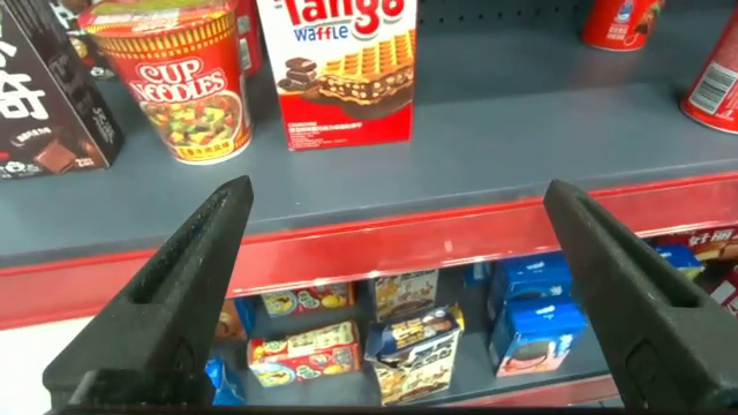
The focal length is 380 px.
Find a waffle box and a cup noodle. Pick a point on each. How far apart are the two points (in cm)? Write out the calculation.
Waffle box: pixel (336, 69), depth ≈ 25.7 cm
Cup noodle: pixel (174, 75), depth ≈ 23.5 cm
Difference across the image ≈ 10.0 cm
Depth difference = 25.7 - 23.5 = 2.2 cm
Total distance = sqrt(difference across the image^2 + depth difference^2) = sqrt(10.0^2 + 2.2^2) = 10.2 cm
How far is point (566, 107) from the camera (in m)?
0.336
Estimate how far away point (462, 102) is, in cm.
34.9
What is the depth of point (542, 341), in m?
0.520
